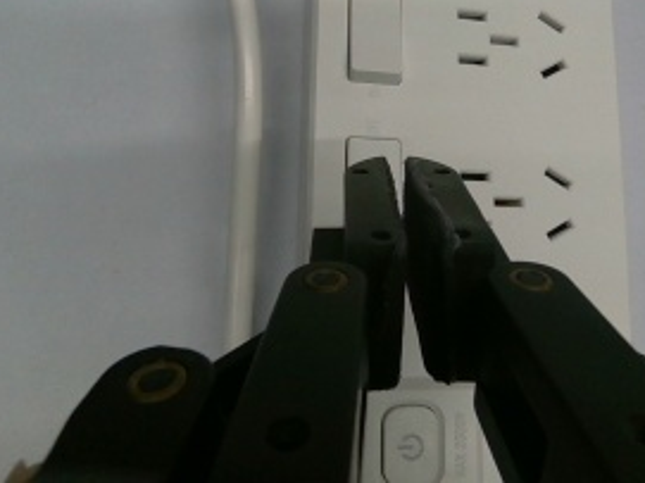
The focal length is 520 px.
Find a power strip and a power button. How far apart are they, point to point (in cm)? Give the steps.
Power strip: pixel (460, 79), depth ≈ 13.5 cm
Power button: pixel (412, 424), depth ≈ 11.9 cm
Gap in the image plane ≈ 8.4 cm
Depth gap = 13.5 - 11.9 = 1.6 cm
Distance = √(gap in the image plane² + depth gap²) = √(8.4² + 1.6²) = 8.6 cm
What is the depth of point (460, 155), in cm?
13.2
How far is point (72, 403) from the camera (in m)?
0.132
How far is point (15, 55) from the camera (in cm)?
14.1
